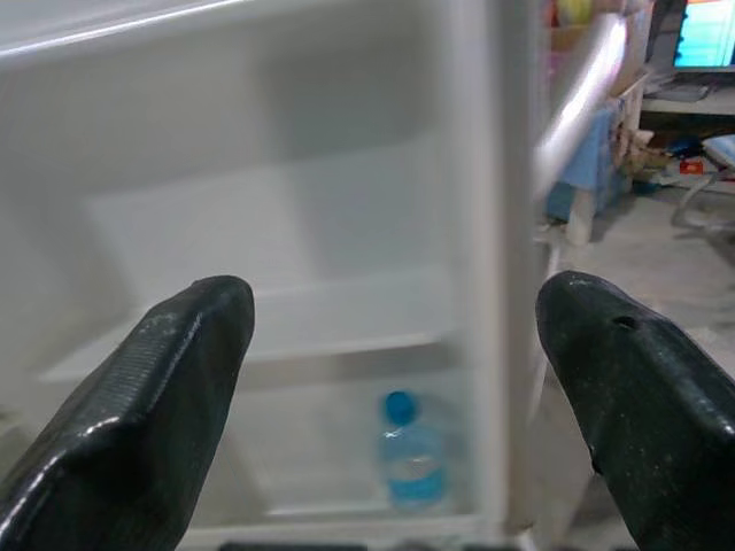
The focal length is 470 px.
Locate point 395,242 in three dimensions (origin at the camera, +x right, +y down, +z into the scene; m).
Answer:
(0.019, -0.027, 0.351)

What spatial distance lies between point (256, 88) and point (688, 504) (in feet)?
0.95

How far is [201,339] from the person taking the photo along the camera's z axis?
0.235 ft

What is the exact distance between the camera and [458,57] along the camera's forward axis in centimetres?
22.8

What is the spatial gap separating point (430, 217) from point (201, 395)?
28.0cm

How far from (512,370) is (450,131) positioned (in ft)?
0.56

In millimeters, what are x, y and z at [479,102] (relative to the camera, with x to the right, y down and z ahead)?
(55, -88, 233)

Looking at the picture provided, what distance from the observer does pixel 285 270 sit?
0.37m

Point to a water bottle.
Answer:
(410, 456)

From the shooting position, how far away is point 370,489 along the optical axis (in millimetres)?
519

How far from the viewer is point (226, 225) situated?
1.151 ft

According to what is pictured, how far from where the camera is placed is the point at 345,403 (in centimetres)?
46.5

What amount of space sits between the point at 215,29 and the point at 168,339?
0.19m

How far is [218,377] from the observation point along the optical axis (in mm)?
79

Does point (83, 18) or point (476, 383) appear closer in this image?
point (83, 18)

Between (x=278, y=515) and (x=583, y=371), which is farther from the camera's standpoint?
(x=278, y=515)

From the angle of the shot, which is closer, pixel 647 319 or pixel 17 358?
pixel 647 319

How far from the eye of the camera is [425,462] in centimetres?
43.9
